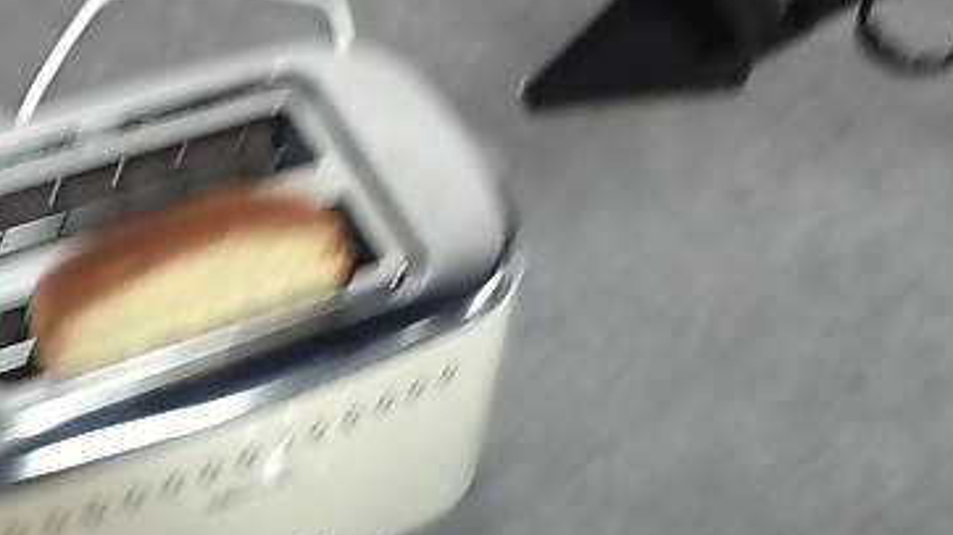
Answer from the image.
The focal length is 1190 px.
If the two vertical halves of the frame changed places, would the toaster be found to the left of the centre line?
No.

Suppose a toy car drives from the toaster straight to the photo's right side. Does it have to cross the middle of the photo?
Yes.

